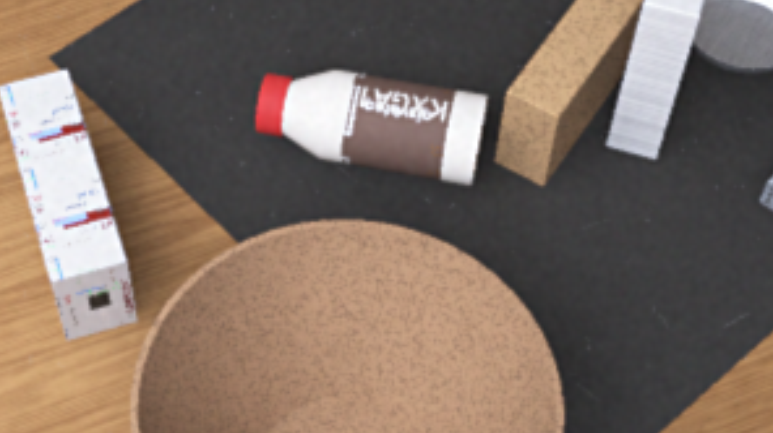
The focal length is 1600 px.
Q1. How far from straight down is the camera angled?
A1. 34 degrees

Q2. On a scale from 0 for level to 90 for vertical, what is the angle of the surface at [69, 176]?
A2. 0 degrees

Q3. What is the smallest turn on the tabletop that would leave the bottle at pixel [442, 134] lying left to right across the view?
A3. 11 degrees

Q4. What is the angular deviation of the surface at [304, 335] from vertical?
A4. 34 degrees

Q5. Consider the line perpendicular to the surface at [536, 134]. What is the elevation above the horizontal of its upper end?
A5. 0 degrees

